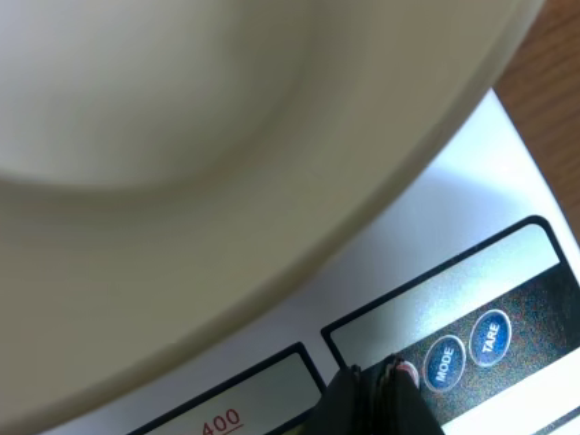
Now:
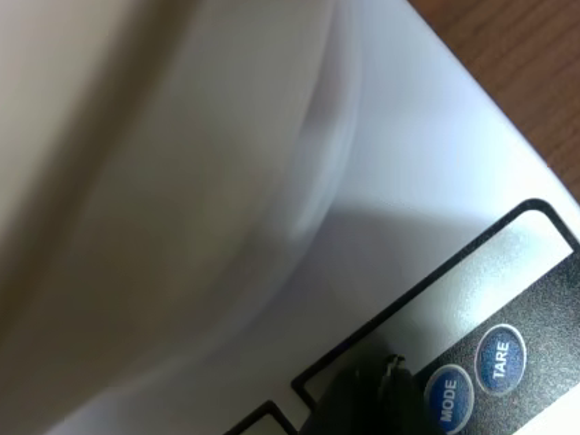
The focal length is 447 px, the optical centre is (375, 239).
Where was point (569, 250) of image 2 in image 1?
[557, 260]
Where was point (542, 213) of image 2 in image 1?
[541, 228]
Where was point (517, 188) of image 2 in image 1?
[528, 204]
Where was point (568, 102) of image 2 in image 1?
[568, 146]
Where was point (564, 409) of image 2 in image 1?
[531, 385]
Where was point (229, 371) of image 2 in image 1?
[269, 313]
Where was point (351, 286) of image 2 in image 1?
[383, 259]
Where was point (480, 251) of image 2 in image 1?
[488, 250]
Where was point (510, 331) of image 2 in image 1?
[502, 316]
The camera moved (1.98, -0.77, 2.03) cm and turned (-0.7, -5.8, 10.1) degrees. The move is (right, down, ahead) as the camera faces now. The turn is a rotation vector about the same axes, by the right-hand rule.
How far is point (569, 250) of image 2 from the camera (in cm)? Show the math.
In image 1: (557, 260)
Lens distortion: small
Without the rotation = (557, 260) rotated by (0.7, 5.8, -10.1) degrees = (612, 218)
Disparity in x = 612 - 569 = 43 px
Pixels from centre = 612 - 375 = 237 px
Depth = (focal length · move right - pixels from centre · move ahead) / disparity = (447 · 1.98 - 237 · 2.03) / 43 = (885.06 - 481.11) / 43 = 403.95 / 43 = 9.4 cm
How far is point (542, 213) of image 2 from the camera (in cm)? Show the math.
In image 1: (541, 228)
Lens distortion: small
Without the rotation = (541, 228) rotated by (0.7, 5.8, -10.1) degrees = (589, 188)
Disparity in x = 589 - 542 = 47 px
Pixels from centre = 589 - 375 = 214 px
Depth = (focal length · move right - pixels from centre · move ahead) / disparity = (447 · 1.98 - 214 · 2.03) / 47 = (885.06 - 434.42) / 47 = 450.64 / 47 = 9.6 cm
